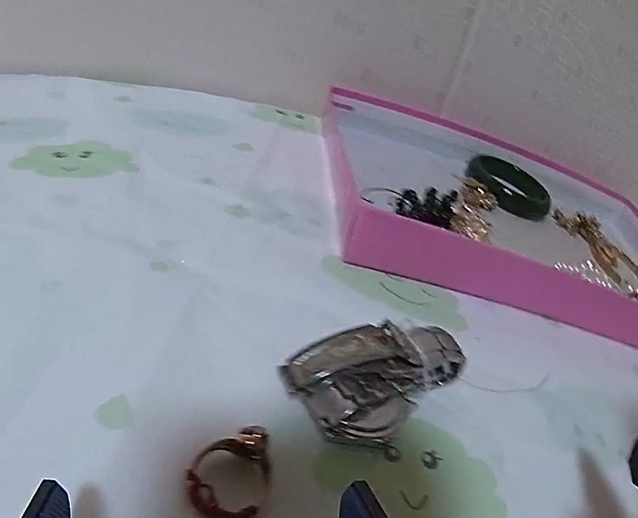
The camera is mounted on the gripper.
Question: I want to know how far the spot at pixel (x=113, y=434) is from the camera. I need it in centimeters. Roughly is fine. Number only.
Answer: 13

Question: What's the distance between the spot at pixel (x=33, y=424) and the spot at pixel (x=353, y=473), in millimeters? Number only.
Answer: 98

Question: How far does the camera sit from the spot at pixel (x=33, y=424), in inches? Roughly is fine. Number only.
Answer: 5

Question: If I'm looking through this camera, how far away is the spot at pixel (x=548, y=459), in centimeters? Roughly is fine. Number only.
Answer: 18

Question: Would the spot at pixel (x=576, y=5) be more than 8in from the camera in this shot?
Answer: Yes.

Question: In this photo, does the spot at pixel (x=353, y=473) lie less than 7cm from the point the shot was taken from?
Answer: No.

